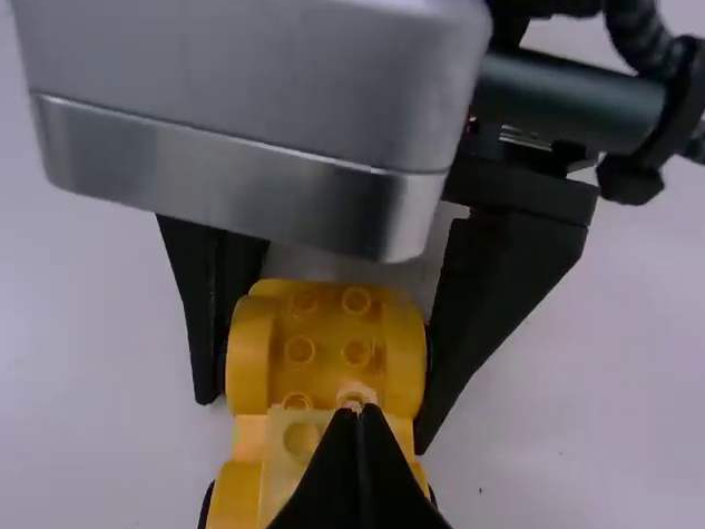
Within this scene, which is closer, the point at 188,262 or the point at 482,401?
the point at 188,262

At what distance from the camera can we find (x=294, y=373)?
4.86 inches

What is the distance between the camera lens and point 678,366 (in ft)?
0.525

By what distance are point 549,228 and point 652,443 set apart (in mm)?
107

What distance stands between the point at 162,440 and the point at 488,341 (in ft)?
0.344

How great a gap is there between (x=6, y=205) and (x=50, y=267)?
1.36 inches

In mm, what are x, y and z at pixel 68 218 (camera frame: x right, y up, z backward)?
(-109, 18, -167)

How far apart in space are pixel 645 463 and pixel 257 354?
0.441 feet

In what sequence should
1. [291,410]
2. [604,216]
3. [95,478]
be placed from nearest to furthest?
[291,410]
[95,478]
[604,216]

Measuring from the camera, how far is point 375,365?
0.414 ft

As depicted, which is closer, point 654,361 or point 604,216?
point 654,361

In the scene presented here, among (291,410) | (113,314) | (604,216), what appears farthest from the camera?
(604,216)

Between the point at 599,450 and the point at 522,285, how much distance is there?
8.6cm

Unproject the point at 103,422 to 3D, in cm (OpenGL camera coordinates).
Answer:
(-8.0, -5.0, -13.8)

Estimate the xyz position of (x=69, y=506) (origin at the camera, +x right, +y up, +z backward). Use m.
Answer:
(-0.084, -0.072, -0.128)

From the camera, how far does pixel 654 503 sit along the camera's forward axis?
139mm

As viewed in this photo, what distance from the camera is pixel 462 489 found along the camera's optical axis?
137 mm

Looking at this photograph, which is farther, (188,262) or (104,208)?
(104,208)

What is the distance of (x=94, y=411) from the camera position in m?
0.139

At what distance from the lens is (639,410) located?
152mm

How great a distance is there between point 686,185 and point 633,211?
34 millimetres

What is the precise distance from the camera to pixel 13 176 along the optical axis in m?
0.173

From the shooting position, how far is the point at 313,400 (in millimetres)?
122
